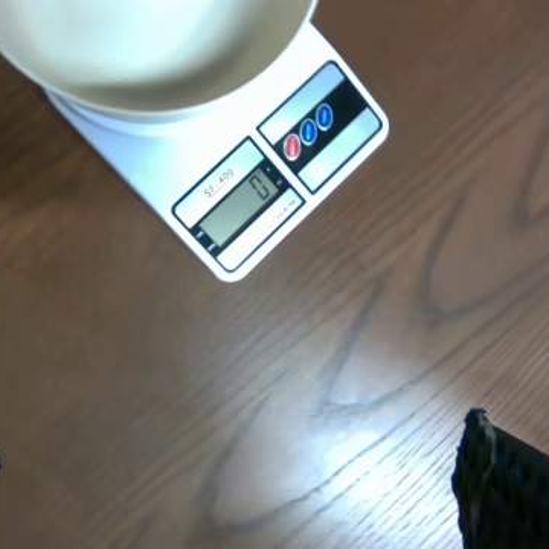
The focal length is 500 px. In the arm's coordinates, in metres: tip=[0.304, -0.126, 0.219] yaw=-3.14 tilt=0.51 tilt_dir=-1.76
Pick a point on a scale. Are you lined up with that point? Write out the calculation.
Scale: at (273, 192)
Where the gripper would land: (190, 342)
Gap right in the image ≈ 0.050 m
Gap up in the image ≈ 0.095 m
Image right, in the arm's axes = (cos(yaw), sin(yaw)) = (cos(-3.14), sin(-3.14)) = (-1.000, -0.002)
Image up, in the arm's axes = (-sin(yaw), cos(yaw)) = (0.002, -1.000)
Move = gap right × image right + gap up × image up = 0.050 × (-1.000, -0.002) + 0.095 × (0.002, -1.000) = (-0.050, -0.095) m
New position = tip + move = (0.304, -0.126) + (-0.050, -0.095) = (0.254, -0.221) m
Distance to move = √((-0.050)² + (-0.095)²) = 0.107 m
Lined up (within 0.02 m)? 0.107 ≥ 0.02, so no
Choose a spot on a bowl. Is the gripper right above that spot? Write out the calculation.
Bowl: at (138, 55)
Where the gripper would land: (190, 342)
Gap right in the image ≈ -0.034 m
Gap up in the image ≈ 0.168 m
Image right, in the arm's axes = (cos(yaw), sin(yaw)) = (cos(-3.14), sin(-3.14)) = (-1.000, -0.002)
Image up, in the arm's axes = (-sin(yaw), cos(yaw)) = (0.002, -1.000)
Move = gap right × image right + gap up × image up = -0.034 × (-1.000, -0.002) + 0.168 × (0.002, -1.000) = (0.034, -0.168) m
New position = tip + move = (0.304, -0.126) + (0.034, -0.168) = (0.338, -0.294) m
Distance to move = √(0.034² + (-0.168)²) = 0.171 m
Lined up (within 0.02 m)? 0.171 ≥ 0.02, so no
